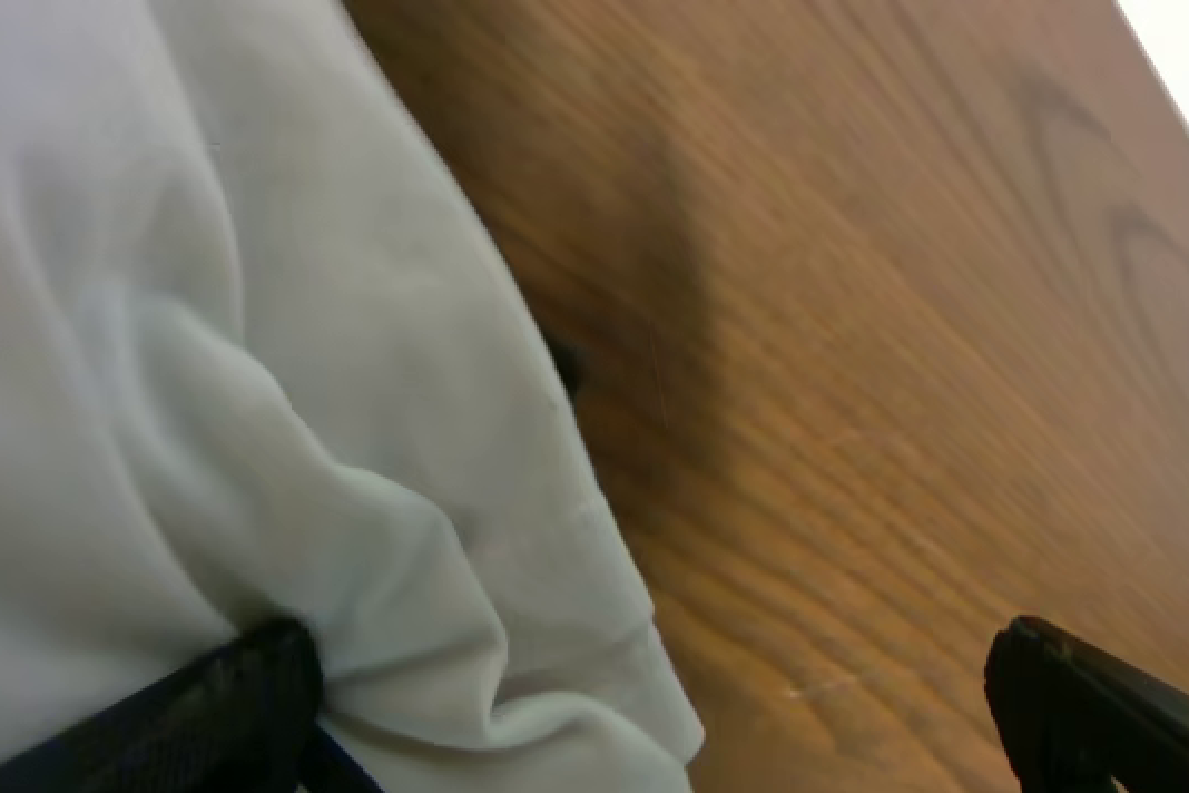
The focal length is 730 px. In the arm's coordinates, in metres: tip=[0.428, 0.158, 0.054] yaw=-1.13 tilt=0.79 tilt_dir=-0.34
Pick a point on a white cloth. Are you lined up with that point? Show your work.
White cloth: pixel (185, 382)
Where the gripper would land if it went straight down: (463, 582)
Gap right in the image ≈ -0.051 m
Gap up in the image ≈ 0.036 m
Image right, in the arm's axes = (cos(yaw), sin(yaw)) = (cos(-1.13), sin(-1.13)) = (0.427, -0.904)
Image up, in the arm's axes = (-sin(yaw), cos(yaw)) = (0.904, 0.427)
Move = gap right · image right + gap up · image up = -0.051 · (0.427, -0.904) + 0.036 · (0.904, 0.427) = (0.011, 0.061) m
New position = tip + move = (0.428, 0.158) + (0.011, 0.061) = (0.439, 0.219) m
Distance to move = √(0.011² + 0.061²) = 0.062 m
Lined up (within 0.02 m)? 0.062 ≥ 0.02, so no
